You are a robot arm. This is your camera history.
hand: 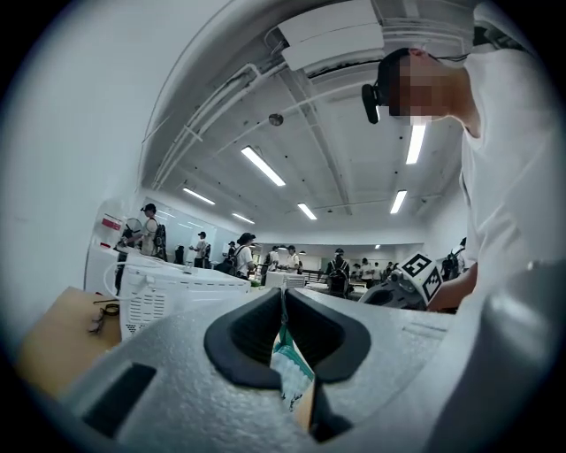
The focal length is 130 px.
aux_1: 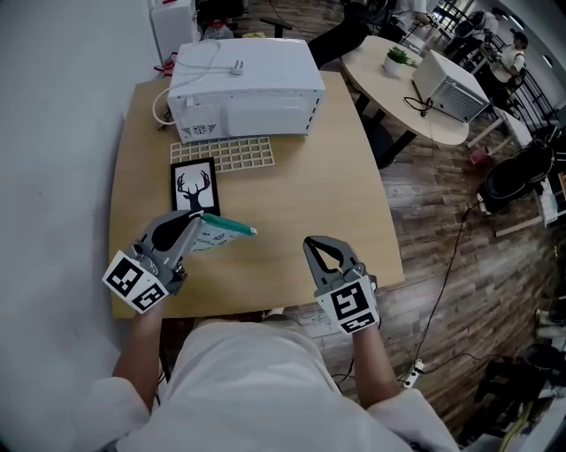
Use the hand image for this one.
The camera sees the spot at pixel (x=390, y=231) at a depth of 4.20 metres.
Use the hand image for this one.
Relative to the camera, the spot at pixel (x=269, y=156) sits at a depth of 3.28 metres.
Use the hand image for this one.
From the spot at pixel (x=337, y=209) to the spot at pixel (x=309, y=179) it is 1.99 metres.
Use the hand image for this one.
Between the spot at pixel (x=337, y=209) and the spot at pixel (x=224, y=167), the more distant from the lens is the spot at pixel (x=337, y=209).
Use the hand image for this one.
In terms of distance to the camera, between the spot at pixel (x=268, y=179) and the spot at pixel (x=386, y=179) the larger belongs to the spot at pixel (x=268, y=179).
